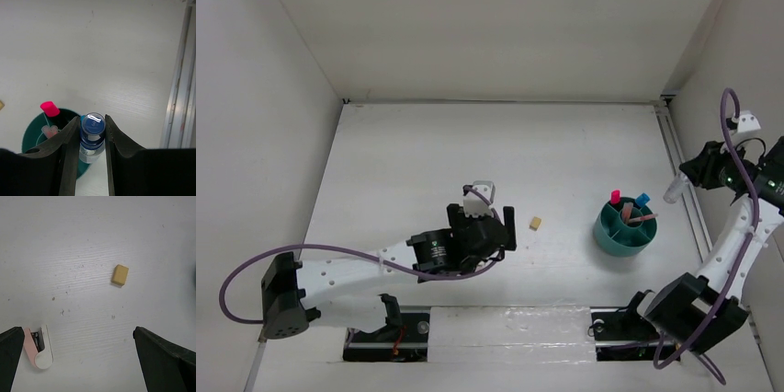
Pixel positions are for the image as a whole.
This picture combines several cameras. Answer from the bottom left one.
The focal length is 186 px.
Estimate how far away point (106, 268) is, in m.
0.337
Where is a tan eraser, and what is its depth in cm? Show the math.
Position in the image: (120, 275)
Opposite edges: (116, 284), (123, 265)
Span in the image = sqrt((123 - 116)^2 + (284 - 265)^2) = 20 px
Real span: about 3.7 cm
Distance from the camera = focal length * real span / span in the image = 186 * 3.7 / 20 = 34.4 cm
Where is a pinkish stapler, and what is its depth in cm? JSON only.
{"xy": [38, 347], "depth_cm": 27.4}
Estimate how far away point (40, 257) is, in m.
0.314
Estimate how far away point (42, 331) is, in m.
0.275
